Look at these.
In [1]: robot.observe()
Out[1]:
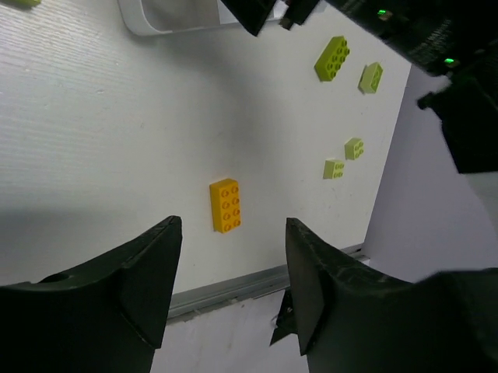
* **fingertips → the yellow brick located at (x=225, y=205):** 23.0 centimetres
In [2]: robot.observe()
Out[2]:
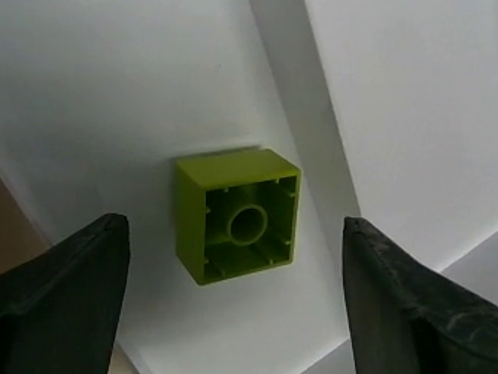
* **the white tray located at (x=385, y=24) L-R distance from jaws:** 4.9 centimetres to the right
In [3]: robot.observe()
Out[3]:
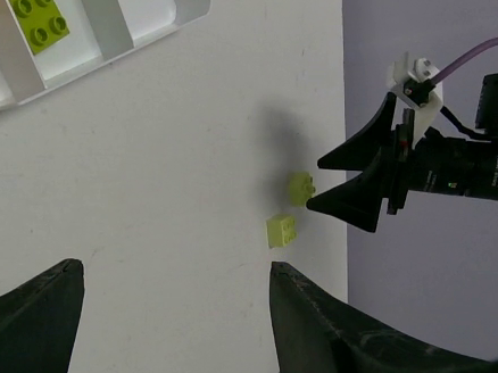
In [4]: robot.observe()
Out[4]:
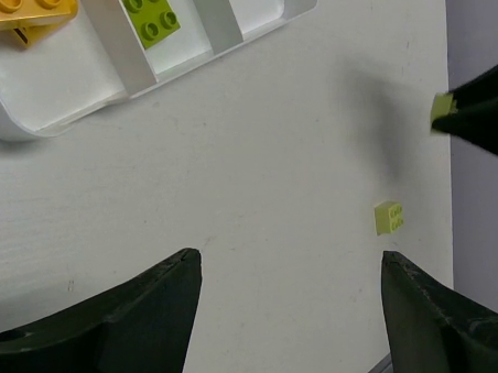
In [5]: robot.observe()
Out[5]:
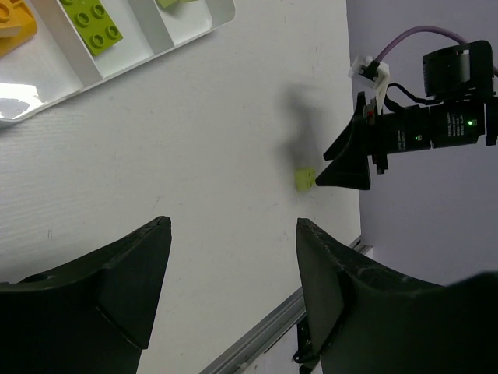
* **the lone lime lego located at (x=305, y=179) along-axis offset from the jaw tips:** 24.4 centimetres
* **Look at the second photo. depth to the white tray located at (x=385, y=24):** 19.5 centimetres
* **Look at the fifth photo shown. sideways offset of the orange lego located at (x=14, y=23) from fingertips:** 12.7 centimetres to the left
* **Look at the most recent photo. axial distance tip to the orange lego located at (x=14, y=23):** 10.2 centimetres
